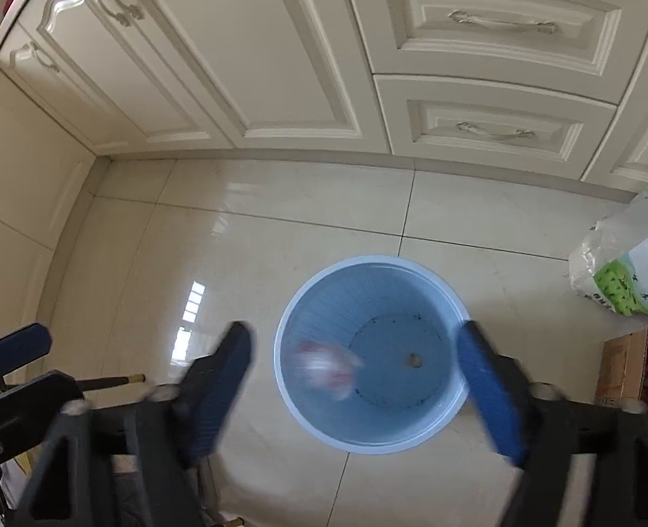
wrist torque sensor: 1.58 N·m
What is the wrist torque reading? 1.58 N·m
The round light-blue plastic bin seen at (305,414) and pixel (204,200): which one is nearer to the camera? The round light-blue plastic bin seen at (305,414).
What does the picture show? A black and blue gripper is held over a round light-blue bin on a glossy tiled floor, beside cream cabinets with metal handles.
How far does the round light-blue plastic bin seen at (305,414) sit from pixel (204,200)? About 694mm, straight-line.
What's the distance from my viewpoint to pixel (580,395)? About 466mm.
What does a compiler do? It translates source code into another form, often machine code, that a computer can run.
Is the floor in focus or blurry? Focused
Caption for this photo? Gripper above a blue bin
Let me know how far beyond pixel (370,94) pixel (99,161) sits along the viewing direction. That's about 600mm.
